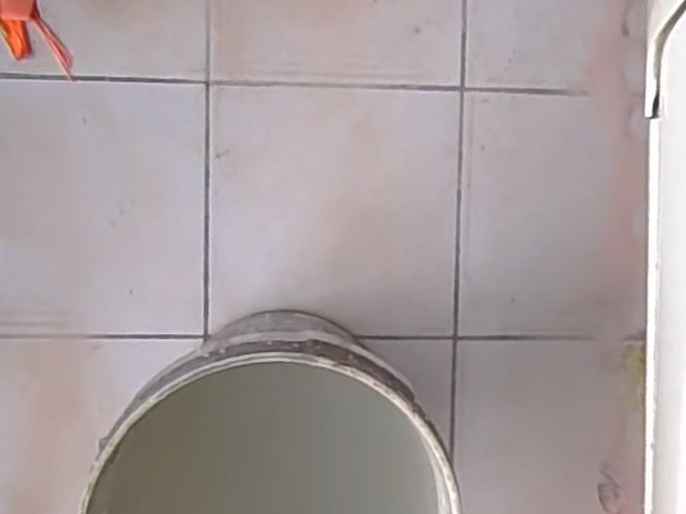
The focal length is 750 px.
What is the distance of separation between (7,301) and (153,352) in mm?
182

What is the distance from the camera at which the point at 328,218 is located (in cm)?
91.0

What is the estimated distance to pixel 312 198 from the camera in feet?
2.98

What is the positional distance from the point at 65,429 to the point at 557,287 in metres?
0.63

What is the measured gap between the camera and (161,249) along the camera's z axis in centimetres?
90.4

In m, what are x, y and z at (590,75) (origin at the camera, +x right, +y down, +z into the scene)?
(0.310, -0.227, 0.922)

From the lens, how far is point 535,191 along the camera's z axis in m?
0.93

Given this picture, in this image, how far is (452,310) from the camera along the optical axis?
93.6 cm

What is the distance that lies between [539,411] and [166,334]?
0.48 meters

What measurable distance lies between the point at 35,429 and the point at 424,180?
22.21 inches

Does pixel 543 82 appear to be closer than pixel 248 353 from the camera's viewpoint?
No

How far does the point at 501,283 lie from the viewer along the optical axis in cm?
93.9

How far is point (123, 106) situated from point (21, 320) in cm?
28.7

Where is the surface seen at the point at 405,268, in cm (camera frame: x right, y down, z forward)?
(7.8, 1.4, 92.3)

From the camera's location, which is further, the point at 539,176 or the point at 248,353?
the point at 539,176

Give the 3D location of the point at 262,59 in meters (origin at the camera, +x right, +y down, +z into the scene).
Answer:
(-0.096, -0.237, 0.888)

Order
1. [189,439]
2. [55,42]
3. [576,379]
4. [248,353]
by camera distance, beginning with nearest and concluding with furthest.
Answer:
[248,353] < [189,439] < [55,42] < [576,379]

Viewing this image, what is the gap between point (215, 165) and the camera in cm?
89.2

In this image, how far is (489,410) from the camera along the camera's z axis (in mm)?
957

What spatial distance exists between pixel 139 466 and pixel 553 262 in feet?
1.78

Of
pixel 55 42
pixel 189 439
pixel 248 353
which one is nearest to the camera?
pixel 248 353

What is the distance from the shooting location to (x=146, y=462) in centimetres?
72.4
